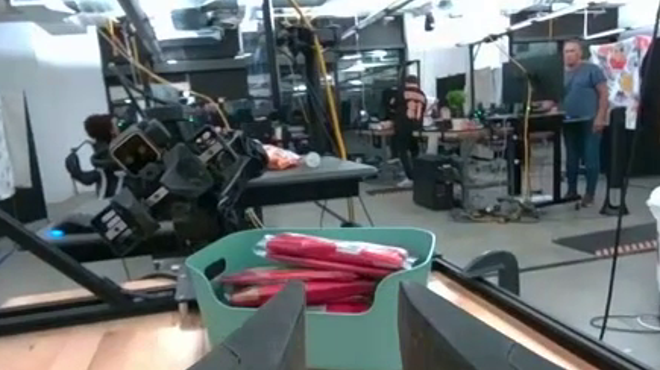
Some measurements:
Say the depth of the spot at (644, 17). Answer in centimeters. 546.4 centimeters.
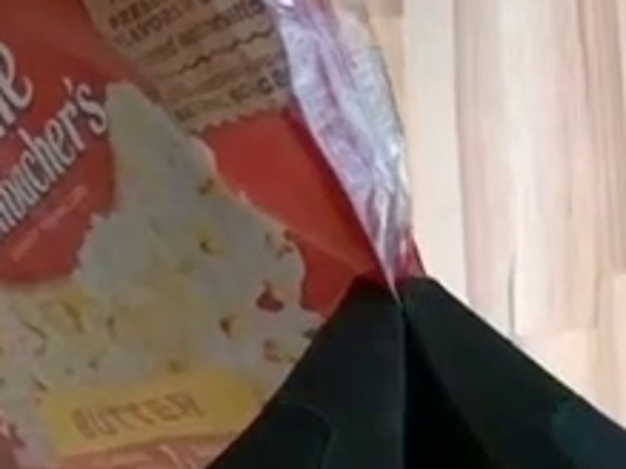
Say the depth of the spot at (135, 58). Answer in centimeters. 11.4 centimeters.
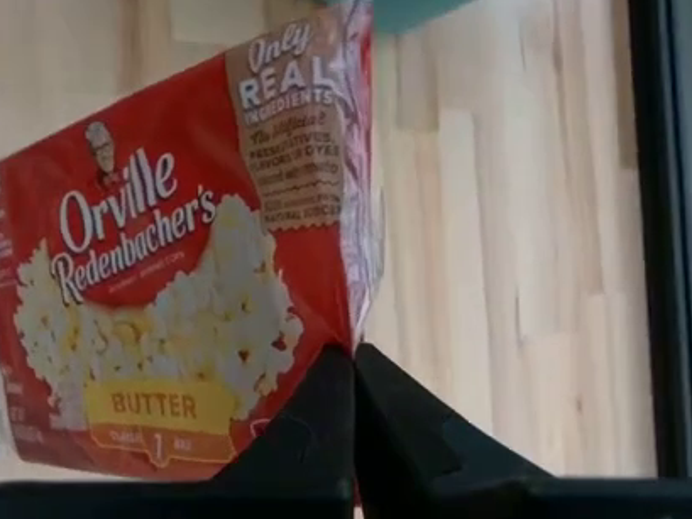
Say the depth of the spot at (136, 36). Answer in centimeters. 22.2 centimeters.
